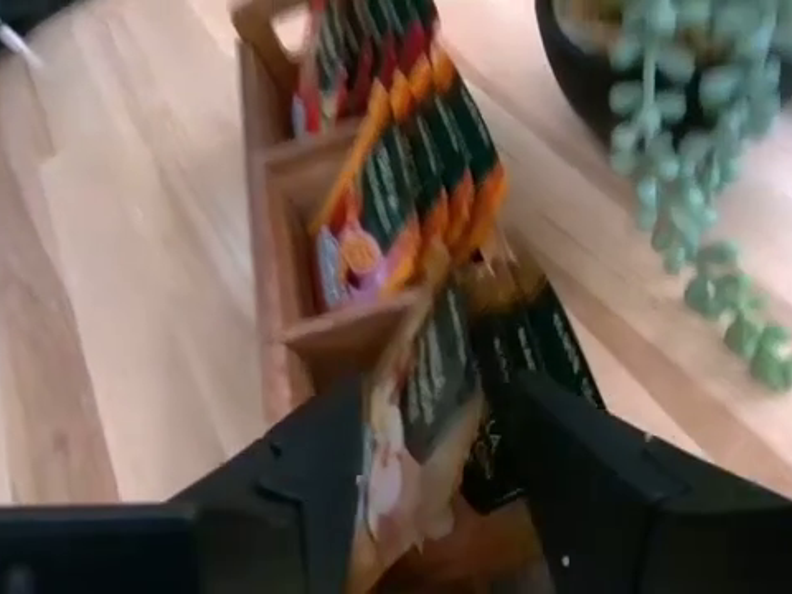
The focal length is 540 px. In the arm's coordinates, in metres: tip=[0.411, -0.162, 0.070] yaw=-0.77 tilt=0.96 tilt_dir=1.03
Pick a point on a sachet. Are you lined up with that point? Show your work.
Sachet: at (424, 405)
Where the gripper would land if lowered straight down: (458, 407)
Offset right in the picture ≈ -0.008 m
Offset up in the picture ≈ 0.002 m
Picture right, in the arm's axes = (cos(yaw), sin(yaw)) = (cos(-0.77), sin(-0.77)) = (0.718, -0.696)
Picture up, in the arm's axes = (-sin(yaw), cos(yaw)) = (0.696, 0.718)
Move = offset right · picture right + offset up · picture up = -0.008 · (0.718, -0.696) + 0.002 · (0.696, 0.718) = (-0.004, 0.007) m
New position = tip + move = (0.411, -0.162) + (-0.004, 0.007) = (0.407, -0.155) m
Distance to move = √((-0.004)² + 0.007²) = 0.008 m
Lined up (within 0.02 m)? 0.008 < 0.02, so yes
